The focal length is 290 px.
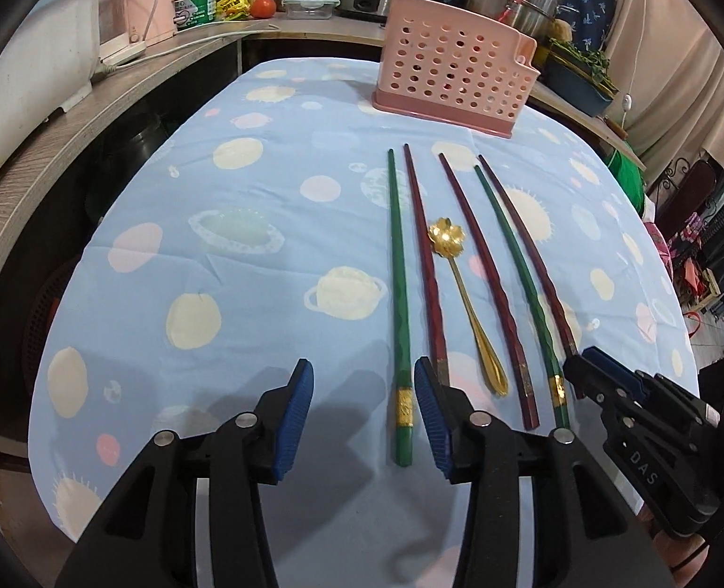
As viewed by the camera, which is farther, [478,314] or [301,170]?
[301,170]

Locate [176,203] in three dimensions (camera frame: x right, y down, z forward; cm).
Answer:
(-14.0, -6.8, 17.8)

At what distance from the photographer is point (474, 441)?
0.071 meters

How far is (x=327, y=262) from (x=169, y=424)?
12.8 centimetres

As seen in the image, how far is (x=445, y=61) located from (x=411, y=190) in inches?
6.73

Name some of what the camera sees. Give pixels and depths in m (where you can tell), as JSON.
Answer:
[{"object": "wooden counter", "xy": [102, 101]}, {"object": "blue planet-print cloth", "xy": [249, 228], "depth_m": 0.175}, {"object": "pink perforated utensil holder", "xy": [450, 73], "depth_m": 0.234}, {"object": "gold flower-bowl spoon", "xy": [447, 238], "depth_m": 0.181}]

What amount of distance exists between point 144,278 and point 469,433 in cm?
19.1

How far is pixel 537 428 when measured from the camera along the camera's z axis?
13.4 centimetres

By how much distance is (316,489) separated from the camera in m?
0.110

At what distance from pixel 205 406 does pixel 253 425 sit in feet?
0.223

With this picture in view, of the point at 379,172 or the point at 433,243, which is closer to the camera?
the point at 433,243

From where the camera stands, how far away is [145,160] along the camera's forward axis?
1.163 ft

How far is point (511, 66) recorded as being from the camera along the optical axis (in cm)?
21.3

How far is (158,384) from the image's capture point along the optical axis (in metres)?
0.120

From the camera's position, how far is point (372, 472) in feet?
0.385

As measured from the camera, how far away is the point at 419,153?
241 millimetres

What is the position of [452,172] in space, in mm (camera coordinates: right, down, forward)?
(79, -106, 229)
